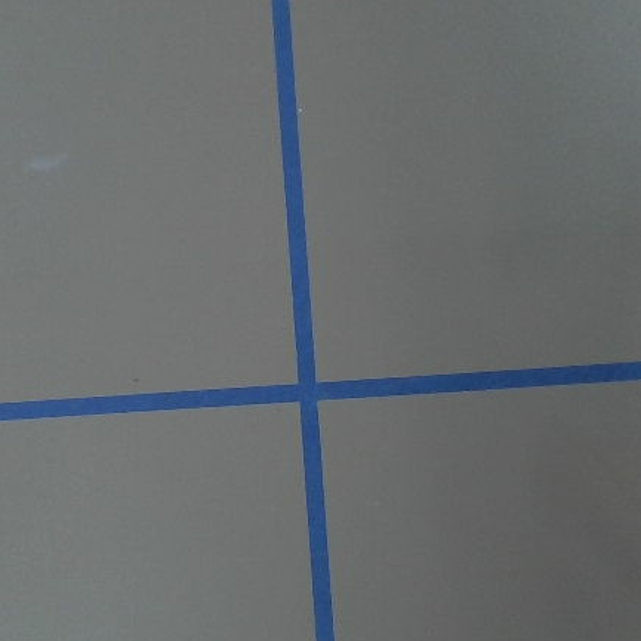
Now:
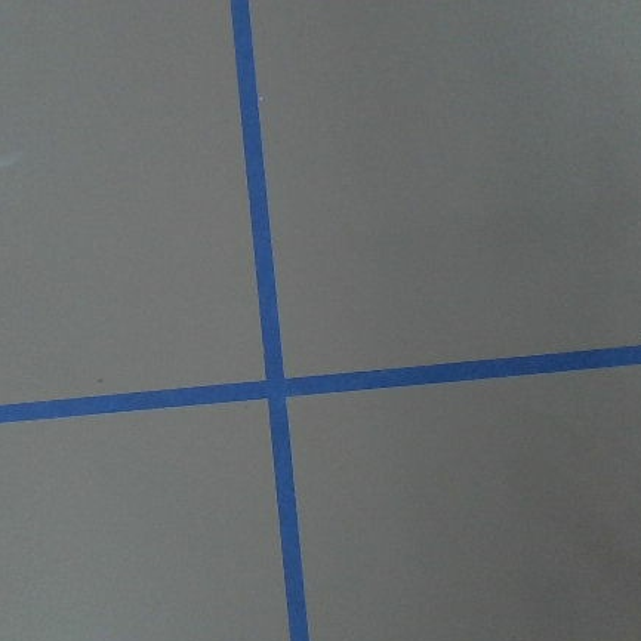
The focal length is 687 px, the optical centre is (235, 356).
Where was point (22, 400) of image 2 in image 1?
[59, 396]
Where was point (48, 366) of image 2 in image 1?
[84, 364]
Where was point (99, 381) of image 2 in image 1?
[135, 380]
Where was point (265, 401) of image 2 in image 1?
[297, 404]
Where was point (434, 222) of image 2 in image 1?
[466, 235]
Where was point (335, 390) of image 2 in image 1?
[365, 395]
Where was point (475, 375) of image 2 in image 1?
[503, 384]
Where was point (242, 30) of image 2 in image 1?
[284, 44]
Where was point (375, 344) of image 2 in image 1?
[406, 351]
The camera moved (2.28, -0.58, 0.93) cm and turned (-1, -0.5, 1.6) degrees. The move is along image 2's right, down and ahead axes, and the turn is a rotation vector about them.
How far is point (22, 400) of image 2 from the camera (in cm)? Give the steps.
Same point in image 1: (59, 396)
Lens distortion: small
Corrected for the turn = (59, 396) rotated by (1, 0.5, -1.6) degrees = (67, 389)
Disparity in x = 67 - 22 = 45 px
Pixels from centre = 67 - 235 = -168 px
Depth = (focal length · move right - pixels from centre · move ahead) / disparity = (687 · 2.28 - (-168) · 0.93) / 45 = (1566.36 - (-156.24)) / 45 = 1722.6 / 45 = 38.3 cm
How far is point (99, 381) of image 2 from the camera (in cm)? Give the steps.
Same point in image 1: (135, 380)
Lens distortion: small
Corrected for the turn = (135, 380) rotated by (1, 0.5, -1.6) degrees = (142, 371)
Disparity in x = 142 - 99 = 43 px
Pixels from centre = 142 - 235 = -93 px
Depth = (focal length · move right - pixels from centre · move ahead) / disparity = (687 · 2.28 - (-93) · 0.93) / 43 = (1566.36 - (-86.49)) / 43 = 1652.85 / 43 = 38.4 cm
